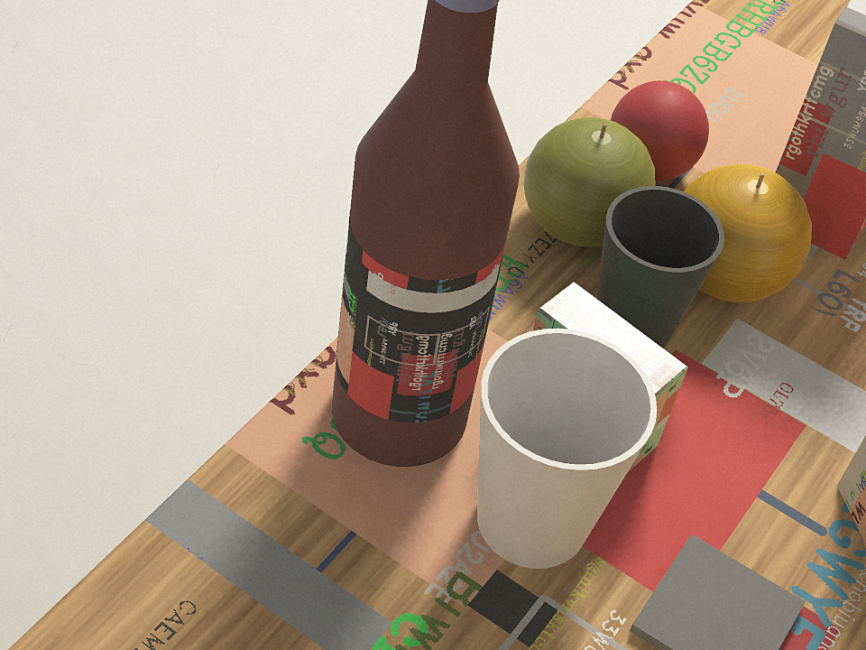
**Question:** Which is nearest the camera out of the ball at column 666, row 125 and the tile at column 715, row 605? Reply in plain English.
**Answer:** Weighing the ball at column 666, row 125 against the tile at column 715, row 605 for camera distance, the nearer is the tile.

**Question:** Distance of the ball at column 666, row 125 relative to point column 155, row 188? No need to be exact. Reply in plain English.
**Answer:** As the crow flies, point column 155, row 188 to the ball at column 666, row 125 is 0.99 meters.

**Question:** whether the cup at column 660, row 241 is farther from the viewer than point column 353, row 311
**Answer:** yes

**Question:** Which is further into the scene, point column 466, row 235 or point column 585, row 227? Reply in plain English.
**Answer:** Depth comparison of point column 466, row 235 and point column 585, row 227: the farther is point column 585, row 227.

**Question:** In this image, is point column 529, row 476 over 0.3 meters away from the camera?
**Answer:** yes

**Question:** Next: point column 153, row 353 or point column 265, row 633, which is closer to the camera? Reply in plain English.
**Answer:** In this photo, of point column 153, row 353 and point column 265, row 633, the one closer to the camera is point column 265, row 633.

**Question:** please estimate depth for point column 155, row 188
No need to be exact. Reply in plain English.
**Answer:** The photo places point column 155, row 188 at a depth of 1.75 meters.

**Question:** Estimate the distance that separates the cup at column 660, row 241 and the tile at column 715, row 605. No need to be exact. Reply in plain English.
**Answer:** As the crow flies, the cup at column 660, row 241 to the tile at column 715, row 605 is 0.22 meters.

